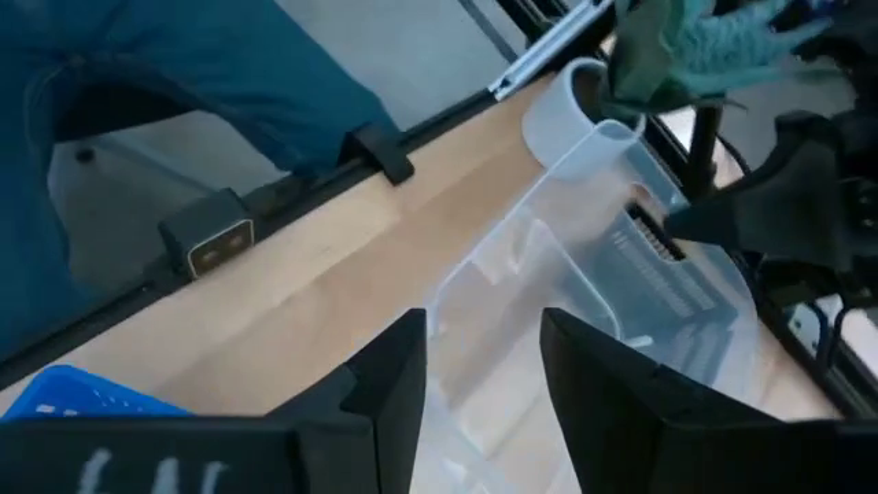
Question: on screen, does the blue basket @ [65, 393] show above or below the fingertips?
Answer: below

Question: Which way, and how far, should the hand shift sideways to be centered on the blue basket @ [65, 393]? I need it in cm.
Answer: left: 19.1

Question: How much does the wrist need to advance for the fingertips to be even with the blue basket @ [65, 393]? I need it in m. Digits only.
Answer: 0.078

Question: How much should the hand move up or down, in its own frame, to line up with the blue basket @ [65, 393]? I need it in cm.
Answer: down: 8.3

